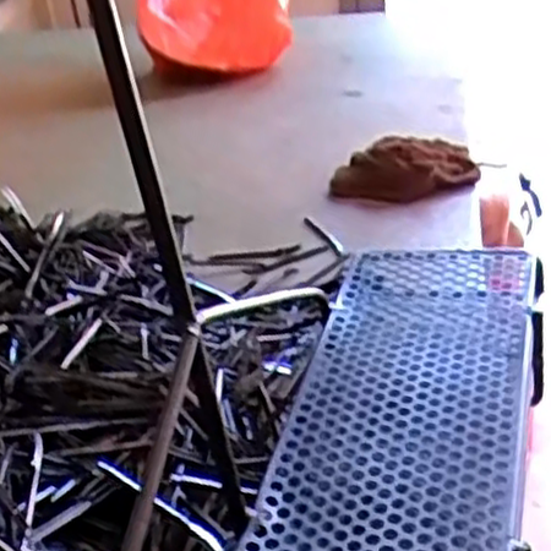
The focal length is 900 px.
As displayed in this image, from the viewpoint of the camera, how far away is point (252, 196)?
0.96 m

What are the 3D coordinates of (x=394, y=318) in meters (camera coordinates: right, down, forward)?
(0.085, 0.031, 0.640)

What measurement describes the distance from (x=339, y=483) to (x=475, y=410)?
3.93 inches

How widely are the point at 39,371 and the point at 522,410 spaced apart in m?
0.30

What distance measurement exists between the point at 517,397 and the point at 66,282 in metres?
0.33

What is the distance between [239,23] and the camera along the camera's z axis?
48.60 inches

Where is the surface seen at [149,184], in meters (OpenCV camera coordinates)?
(-0.054, -0.039, 0.386)

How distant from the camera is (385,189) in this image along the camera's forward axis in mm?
920

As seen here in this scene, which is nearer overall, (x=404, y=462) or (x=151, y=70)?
(x=404, y=462)

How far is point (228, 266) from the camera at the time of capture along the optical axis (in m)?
0.85

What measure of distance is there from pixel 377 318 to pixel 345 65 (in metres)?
0.64

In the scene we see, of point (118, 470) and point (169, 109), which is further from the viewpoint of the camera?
point (169, 109)

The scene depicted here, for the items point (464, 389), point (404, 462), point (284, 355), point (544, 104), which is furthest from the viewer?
point (544, 104)

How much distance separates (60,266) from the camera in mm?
661

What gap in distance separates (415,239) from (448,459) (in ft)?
1.26

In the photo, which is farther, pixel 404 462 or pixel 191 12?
pixel 191 12

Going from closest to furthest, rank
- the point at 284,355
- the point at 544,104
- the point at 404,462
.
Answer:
the point at 404,462 < the point at 284,355 < the point at 544,104

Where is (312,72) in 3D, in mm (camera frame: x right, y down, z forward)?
(49, -265, 1190)

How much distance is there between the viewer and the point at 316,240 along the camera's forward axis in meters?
0.88

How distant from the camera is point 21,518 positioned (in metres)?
0.50

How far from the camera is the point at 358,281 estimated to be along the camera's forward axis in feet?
2.23

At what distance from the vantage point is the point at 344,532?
47.6 centimetres

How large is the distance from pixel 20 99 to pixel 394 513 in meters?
1.00
